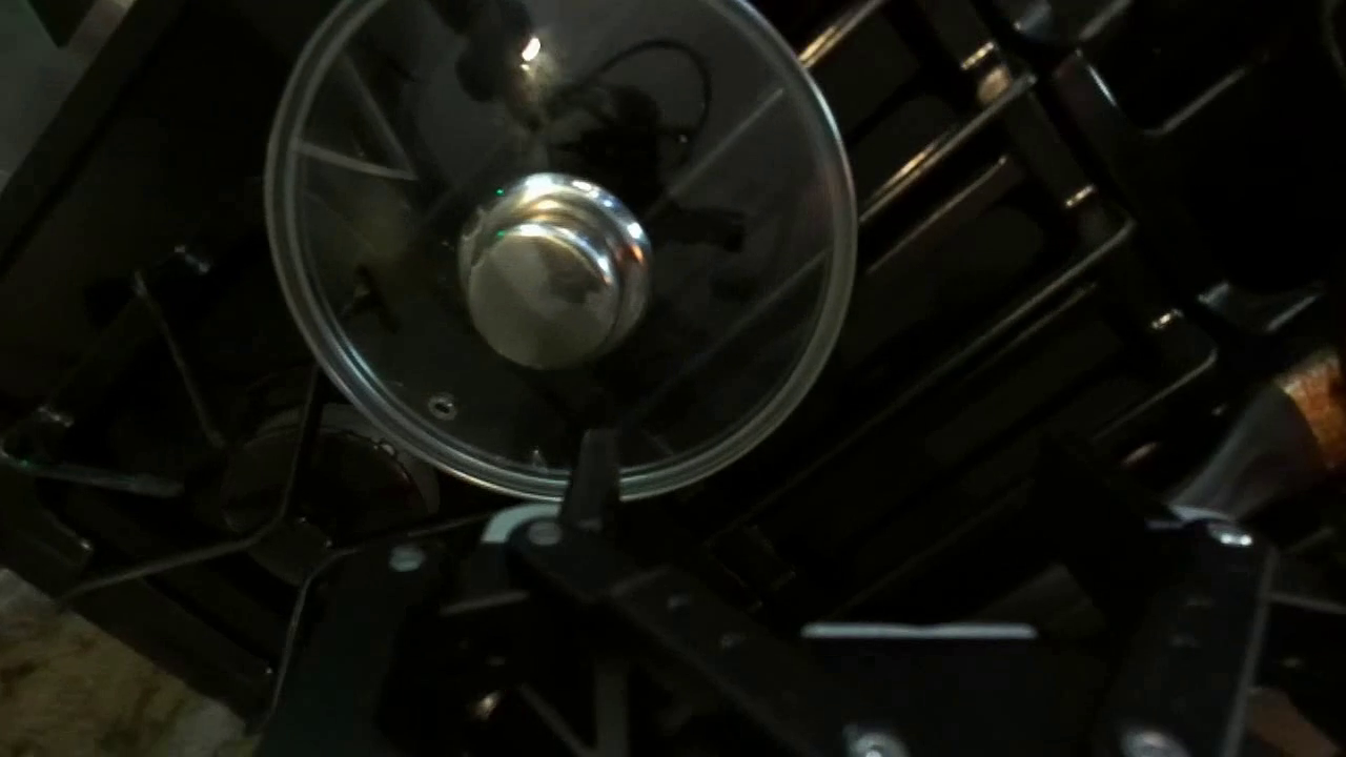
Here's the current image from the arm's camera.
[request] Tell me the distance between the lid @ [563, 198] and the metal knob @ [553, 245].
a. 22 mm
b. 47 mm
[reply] a. 22 mm
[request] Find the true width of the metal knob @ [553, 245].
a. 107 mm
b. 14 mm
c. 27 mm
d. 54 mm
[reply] d. 54 mm
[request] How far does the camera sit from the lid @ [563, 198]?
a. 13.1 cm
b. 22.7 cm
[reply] b. 22.7 cm
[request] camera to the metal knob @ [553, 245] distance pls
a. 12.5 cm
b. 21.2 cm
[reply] b. 21.2 cm
